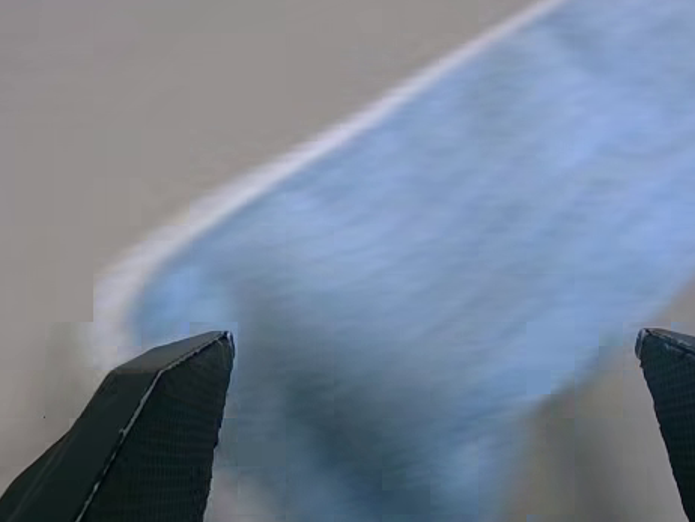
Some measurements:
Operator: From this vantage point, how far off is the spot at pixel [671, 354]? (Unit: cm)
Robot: 9.0
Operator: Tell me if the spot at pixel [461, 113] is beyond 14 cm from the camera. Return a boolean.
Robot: true
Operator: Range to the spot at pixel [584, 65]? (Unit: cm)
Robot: 18.6
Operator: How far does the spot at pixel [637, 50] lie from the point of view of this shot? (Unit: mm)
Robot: 190
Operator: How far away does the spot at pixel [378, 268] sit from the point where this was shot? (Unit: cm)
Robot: 13.8
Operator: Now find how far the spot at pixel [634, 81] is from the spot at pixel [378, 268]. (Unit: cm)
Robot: 10.6
